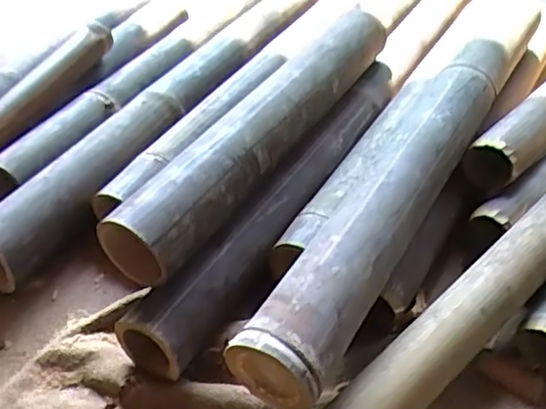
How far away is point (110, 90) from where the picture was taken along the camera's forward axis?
82.6cm

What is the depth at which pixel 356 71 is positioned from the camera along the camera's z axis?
2.524 ft

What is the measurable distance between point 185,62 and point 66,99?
0.556 ft

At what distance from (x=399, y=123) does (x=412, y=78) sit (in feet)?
0.478

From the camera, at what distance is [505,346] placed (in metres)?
0.568

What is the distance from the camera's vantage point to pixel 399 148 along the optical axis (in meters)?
0.607

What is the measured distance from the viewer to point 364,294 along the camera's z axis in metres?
0.493

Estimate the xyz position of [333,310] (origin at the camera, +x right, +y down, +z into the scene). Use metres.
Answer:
(0.045, 0.079, 0.463)

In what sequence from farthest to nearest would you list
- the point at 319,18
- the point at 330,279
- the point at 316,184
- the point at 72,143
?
1. the point at 319,18
2. the point at 72,143
3. the point at 316,184
4. the point at 330,279

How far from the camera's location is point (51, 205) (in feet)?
2.141

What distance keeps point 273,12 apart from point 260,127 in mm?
399

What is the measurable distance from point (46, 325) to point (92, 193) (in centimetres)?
14.5

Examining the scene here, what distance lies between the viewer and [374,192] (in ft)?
1.809

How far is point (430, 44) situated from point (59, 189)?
545mm

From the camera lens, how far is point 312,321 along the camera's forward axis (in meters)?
0.451

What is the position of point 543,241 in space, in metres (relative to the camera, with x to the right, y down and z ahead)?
(0.239, 0.033, 0.552)

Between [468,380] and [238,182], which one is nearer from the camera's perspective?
[468,380]

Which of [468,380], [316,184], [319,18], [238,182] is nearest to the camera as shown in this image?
[468,380]

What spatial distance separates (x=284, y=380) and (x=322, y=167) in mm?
295

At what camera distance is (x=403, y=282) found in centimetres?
56.8

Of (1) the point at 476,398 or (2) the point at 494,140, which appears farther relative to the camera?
(2) the point at 494,140

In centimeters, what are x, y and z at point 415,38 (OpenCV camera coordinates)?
(20.2, -23.5, 88.4)
